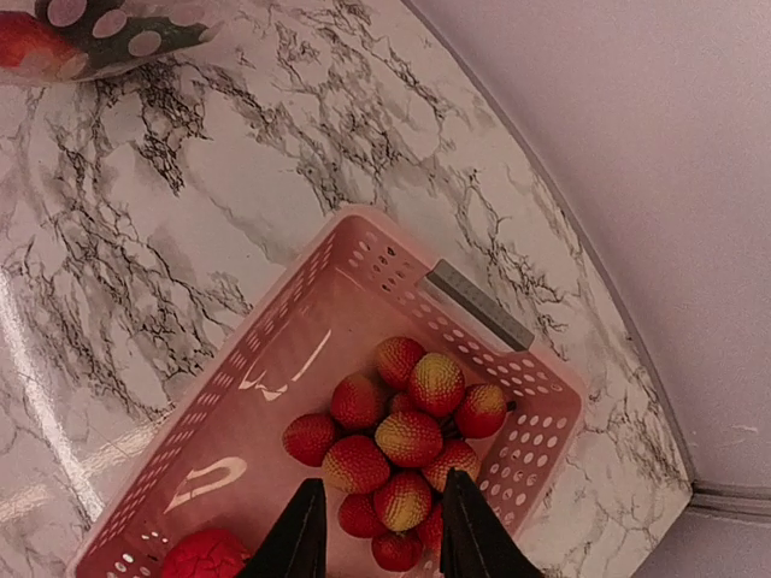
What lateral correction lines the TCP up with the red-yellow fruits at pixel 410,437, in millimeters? right 19 mm
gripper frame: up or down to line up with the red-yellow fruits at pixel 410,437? down
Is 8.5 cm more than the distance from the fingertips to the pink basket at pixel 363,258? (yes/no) no
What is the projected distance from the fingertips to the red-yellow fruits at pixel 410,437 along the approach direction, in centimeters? approx. 10 cm
